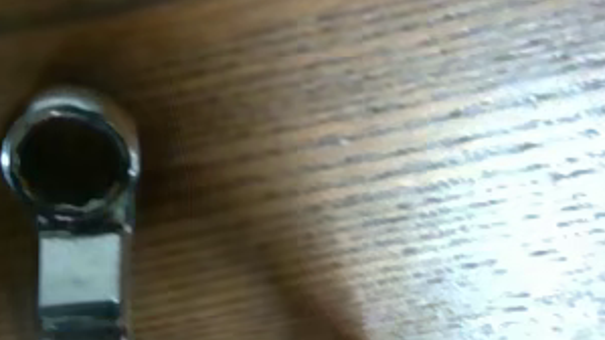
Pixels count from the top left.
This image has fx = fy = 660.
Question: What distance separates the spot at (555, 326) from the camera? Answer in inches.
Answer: about 4.1in

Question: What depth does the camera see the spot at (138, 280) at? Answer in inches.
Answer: about 3.4in

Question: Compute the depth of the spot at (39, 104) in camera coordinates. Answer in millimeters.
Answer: about 71mm

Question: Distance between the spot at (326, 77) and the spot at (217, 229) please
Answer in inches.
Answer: about 0.9in

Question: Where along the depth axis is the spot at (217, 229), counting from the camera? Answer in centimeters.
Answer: about 8.6cm

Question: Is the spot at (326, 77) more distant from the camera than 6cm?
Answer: yep

